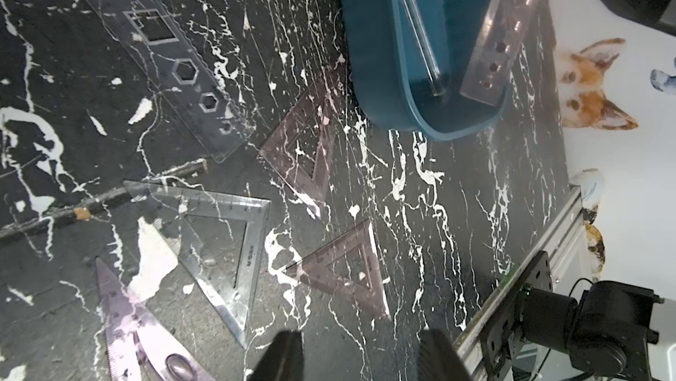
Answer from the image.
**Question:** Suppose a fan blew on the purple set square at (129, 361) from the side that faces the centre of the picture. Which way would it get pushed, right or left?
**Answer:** left

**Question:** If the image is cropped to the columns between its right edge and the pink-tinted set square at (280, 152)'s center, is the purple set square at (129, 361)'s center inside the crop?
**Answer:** no

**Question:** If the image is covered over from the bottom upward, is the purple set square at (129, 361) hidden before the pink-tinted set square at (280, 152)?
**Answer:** yes

